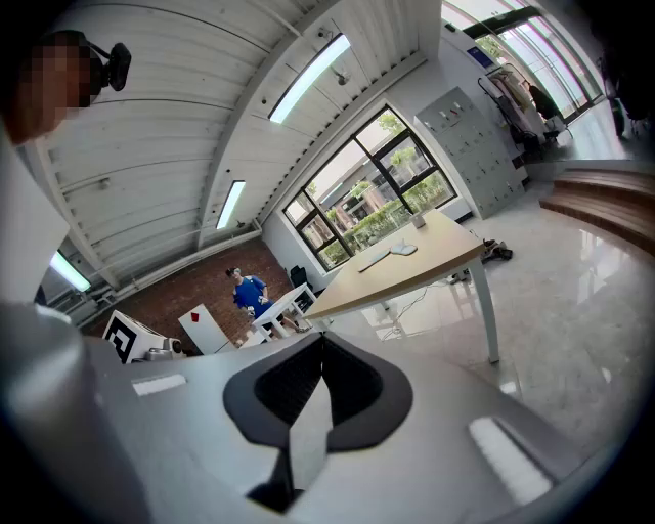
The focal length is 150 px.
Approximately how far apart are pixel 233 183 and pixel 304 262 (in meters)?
2.684

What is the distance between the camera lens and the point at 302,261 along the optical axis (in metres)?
4.173

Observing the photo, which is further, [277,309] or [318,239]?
[318,239]

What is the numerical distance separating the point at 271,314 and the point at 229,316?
6.878ft

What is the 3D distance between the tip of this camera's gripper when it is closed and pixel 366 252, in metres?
1.434

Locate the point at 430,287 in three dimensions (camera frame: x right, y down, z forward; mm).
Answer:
(1128, 332, 1451)

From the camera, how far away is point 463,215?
211.2 centimetres

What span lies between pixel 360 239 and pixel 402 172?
5.602ft

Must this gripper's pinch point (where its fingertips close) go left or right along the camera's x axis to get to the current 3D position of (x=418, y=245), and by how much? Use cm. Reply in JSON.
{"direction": "right", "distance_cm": 50.0}

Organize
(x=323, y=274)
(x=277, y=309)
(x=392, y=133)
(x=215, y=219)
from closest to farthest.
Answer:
(x=277, y=309) → (x=392, y=133) → (x=215, y=219) → (x=323, y=274)

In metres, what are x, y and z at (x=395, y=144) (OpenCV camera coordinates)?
(1.309, -2.087, 2.356)

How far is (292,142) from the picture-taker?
233.3 centimetres

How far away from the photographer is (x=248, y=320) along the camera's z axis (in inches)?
128.44

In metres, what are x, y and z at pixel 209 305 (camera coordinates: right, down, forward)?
(-2.528, 1.073, 2.793)

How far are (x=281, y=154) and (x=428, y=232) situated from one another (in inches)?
109.56

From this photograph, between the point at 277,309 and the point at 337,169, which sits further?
the point at 337,169

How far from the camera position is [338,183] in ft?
10.710

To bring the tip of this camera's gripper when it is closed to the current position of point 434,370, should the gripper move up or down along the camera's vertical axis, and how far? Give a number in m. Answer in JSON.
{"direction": "down", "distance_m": 0.653}

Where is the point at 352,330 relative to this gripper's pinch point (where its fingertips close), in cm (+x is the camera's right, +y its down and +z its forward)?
(33.4, 84.1, 163.1)

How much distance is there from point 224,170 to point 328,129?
197.2cm

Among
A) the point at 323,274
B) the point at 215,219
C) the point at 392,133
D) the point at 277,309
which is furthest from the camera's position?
the point at 323,274

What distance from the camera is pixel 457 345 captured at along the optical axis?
0.726 metres

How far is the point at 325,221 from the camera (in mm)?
3616

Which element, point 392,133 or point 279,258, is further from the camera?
point 279,258

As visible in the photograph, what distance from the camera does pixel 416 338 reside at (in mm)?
1038

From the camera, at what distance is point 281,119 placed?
1.360m

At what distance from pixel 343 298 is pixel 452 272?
20.49 inches
